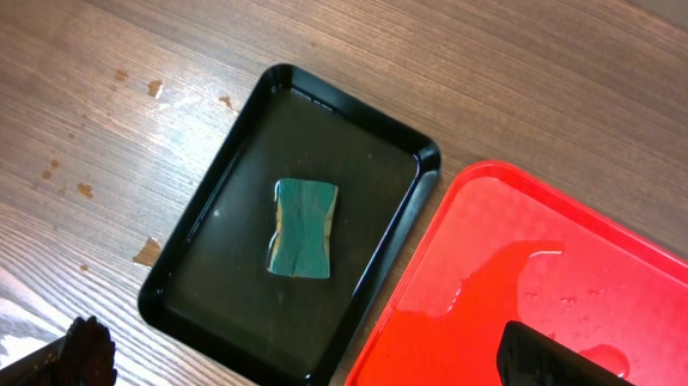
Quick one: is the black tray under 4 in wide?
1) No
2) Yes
1) No
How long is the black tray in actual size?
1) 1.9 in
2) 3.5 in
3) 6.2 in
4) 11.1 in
4) 11.1 in
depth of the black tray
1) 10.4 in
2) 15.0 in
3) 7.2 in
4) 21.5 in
2) 15.0 in
